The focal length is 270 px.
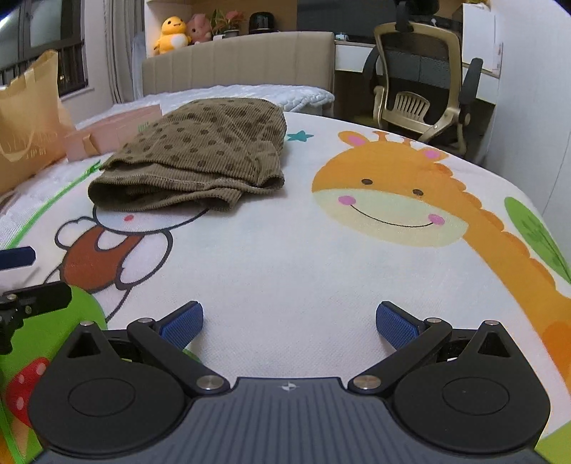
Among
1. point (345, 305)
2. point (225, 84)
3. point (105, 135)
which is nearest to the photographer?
point (345, 305)

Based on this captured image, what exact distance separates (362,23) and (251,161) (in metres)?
1.67

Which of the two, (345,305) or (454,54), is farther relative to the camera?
(454,54)

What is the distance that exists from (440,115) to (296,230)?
109.3 cm

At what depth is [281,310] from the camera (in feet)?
0.52

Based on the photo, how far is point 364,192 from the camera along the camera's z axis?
0.27 m

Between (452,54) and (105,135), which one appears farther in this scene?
(452,54)

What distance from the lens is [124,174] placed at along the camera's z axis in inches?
9.78

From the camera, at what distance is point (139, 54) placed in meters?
1.85

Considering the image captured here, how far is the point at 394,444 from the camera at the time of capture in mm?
36

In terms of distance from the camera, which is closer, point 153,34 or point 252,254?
point 252,254

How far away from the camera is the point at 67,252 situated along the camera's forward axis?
7.72 inches

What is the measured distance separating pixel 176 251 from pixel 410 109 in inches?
47.34

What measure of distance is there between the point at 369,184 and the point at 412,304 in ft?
0.55

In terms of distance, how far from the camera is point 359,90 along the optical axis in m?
1.38

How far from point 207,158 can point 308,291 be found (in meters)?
0.18

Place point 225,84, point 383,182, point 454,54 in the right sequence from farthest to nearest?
point 225,84
point 454,54
point 383,182

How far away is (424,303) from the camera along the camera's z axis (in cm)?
15.8

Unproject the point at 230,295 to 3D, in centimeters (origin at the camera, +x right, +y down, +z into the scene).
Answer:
(-3.8, 3.4, 16.7)

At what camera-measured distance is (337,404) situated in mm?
49

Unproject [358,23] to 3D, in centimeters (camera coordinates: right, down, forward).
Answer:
(43.9, -138.9, 121.5)

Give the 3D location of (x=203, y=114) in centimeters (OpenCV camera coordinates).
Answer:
(-11.2, -16.8, 30.8)

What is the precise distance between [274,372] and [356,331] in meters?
0.05
